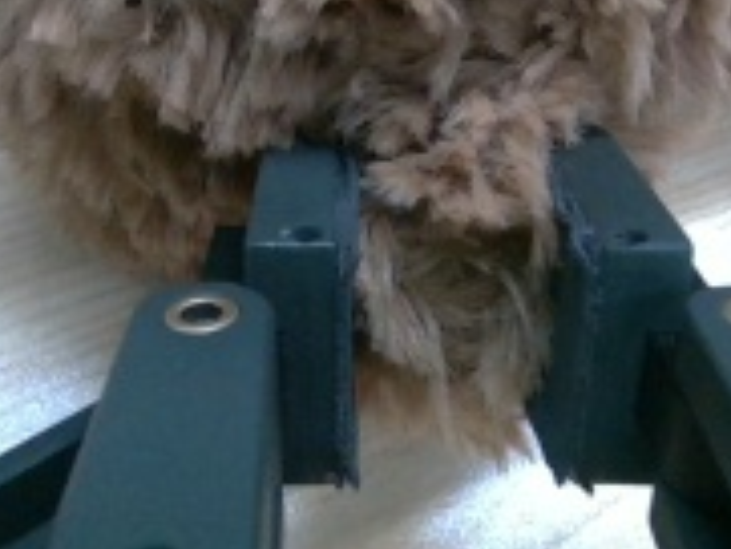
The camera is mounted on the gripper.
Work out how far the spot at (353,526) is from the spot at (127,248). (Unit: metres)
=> Best guess: 0.055 metres.
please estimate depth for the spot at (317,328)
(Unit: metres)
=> Roughly 0.083 metres.
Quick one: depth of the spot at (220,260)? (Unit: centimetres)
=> 9.3 centimetres.
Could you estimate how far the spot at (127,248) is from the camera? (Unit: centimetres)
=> It's roughly 13.3 centimetres from the lens.
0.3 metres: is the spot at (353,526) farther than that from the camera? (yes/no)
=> no
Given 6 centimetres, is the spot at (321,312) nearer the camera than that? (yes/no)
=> no
